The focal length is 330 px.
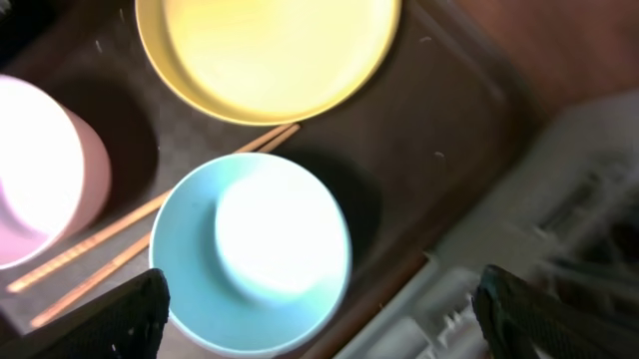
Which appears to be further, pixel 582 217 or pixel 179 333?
pixel 179 333

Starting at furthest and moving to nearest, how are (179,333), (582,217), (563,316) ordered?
1. (179,333)
2. (582,217)
3. (563,316)

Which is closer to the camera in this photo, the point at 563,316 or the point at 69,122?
the point at 563,316

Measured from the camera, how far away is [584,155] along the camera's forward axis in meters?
0.195

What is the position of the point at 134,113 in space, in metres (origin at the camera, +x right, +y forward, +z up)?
(-0.134, 0.237, 0.048)

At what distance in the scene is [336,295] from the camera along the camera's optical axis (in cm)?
19.0

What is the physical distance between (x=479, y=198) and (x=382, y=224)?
0.236 feet

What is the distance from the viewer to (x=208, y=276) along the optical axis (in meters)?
0.223

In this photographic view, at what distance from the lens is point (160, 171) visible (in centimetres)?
23.5

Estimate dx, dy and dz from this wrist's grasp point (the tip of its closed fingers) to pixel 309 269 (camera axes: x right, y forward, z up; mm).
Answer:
(-5, 129, -29)

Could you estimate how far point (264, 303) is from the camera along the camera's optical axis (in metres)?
0.224

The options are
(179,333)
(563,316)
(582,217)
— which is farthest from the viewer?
(179,333)

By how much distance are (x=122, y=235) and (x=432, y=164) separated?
231 millimetres

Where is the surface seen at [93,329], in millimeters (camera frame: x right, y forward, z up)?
(-45, 65, -31)

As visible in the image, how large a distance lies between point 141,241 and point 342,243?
147mm

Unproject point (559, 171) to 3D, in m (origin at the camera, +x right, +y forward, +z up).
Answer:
(0.151, 0.200, 0.004)

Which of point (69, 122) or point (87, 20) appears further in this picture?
point (87, 20)

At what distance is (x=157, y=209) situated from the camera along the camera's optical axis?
9.20 inches

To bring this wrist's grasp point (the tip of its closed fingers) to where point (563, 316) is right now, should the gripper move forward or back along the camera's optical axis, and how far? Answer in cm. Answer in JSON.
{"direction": "back", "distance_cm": 2.9}

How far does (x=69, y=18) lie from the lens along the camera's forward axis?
0.785ft

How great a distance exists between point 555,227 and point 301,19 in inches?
8.20

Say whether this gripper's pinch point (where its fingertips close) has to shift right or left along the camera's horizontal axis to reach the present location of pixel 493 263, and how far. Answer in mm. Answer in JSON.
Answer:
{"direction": "right", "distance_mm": 99}

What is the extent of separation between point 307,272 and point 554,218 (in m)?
0.151

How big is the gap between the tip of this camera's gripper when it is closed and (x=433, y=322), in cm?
10.9

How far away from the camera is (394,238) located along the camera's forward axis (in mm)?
231

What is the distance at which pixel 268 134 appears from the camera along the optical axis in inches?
9.25

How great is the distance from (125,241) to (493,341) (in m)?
0.237
